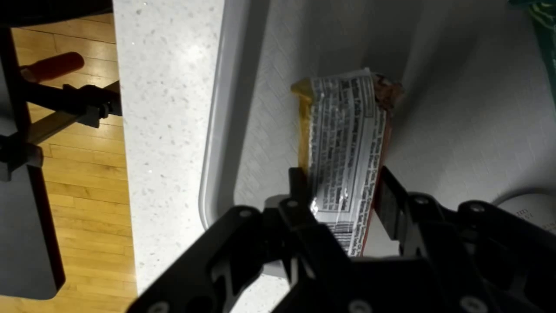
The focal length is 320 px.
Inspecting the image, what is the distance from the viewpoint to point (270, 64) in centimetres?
17.4

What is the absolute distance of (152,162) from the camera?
0.684ft

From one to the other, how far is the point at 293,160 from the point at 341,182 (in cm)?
5.7

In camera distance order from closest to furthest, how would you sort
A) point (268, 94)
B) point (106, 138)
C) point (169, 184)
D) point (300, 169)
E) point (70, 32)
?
point (300, 169) < point (268, 94) < point (169, 184) < point (70, 32) < point (106, 138)

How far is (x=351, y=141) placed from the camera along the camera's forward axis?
0.140 m

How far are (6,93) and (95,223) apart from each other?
1347mm

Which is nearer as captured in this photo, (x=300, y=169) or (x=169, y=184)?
(x=300, y=169)

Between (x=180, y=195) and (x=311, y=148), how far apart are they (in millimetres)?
119

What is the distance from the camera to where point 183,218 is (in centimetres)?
22.9

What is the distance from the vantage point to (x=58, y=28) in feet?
3.333

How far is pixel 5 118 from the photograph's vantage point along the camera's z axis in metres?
0.239

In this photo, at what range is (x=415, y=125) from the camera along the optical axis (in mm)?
188

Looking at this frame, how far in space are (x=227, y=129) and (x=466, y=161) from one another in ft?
0.486

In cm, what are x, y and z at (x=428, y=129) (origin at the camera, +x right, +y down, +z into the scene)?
(8.8, -1.4, 18.9)

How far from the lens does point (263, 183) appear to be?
0.210 m

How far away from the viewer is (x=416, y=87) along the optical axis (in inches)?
6.99

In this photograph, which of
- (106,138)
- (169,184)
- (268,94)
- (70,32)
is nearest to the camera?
(268,94)

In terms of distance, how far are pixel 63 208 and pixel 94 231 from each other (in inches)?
6.29

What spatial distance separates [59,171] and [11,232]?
3.801 feet

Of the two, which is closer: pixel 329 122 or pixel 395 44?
pixel 329 122

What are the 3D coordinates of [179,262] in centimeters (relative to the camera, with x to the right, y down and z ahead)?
(-3.0, 3.2, 9.3)

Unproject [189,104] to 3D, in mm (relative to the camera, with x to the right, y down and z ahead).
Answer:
(-54, -29, 189)

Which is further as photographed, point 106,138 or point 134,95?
point 106,138
